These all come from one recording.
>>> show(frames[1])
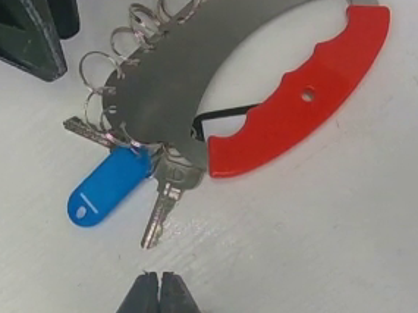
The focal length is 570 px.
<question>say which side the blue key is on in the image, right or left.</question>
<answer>Left.</answer>
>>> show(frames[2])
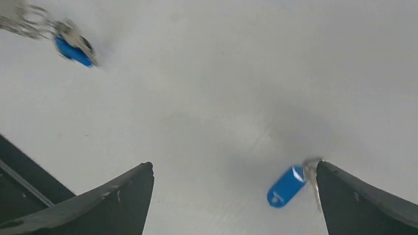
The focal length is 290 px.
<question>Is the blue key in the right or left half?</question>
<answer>Right.</answer>
